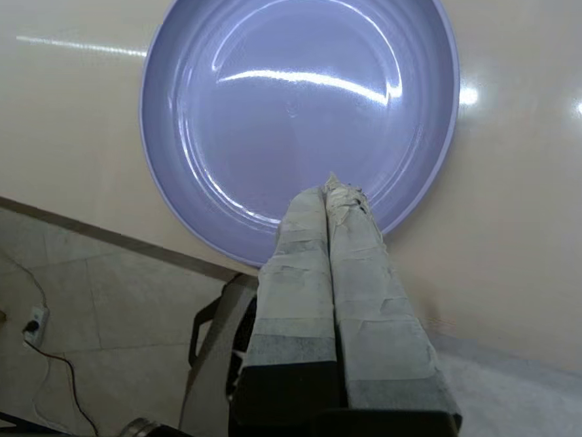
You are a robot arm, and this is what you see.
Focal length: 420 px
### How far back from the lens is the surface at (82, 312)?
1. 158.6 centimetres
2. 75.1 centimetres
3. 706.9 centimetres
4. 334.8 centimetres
1.

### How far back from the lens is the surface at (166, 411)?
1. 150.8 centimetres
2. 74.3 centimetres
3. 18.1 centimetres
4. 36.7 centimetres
1.

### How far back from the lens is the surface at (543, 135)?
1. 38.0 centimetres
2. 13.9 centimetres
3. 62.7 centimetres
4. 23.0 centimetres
4.

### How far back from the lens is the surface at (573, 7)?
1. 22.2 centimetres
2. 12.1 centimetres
1.

